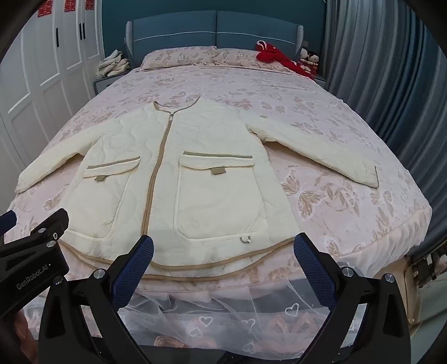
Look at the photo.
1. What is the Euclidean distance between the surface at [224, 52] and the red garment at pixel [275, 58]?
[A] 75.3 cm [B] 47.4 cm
[B] 47.4 cm
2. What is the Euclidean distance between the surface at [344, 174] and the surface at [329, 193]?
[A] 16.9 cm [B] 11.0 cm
[B] 11.0 cm
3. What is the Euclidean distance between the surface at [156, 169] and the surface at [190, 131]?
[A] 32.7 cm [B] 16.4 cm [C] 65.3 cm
[B] 16.4 cm
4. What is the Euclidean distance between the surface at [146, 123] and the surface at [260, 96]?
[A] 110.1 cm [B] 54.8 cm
[B] 54.8 cm
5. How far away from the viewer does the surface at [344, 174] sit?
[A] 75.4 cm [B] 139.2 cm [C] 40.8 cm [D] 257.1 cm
[C] 40.8 cm
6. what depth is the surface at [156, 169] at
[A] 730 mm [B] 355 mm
[B] 355 mm
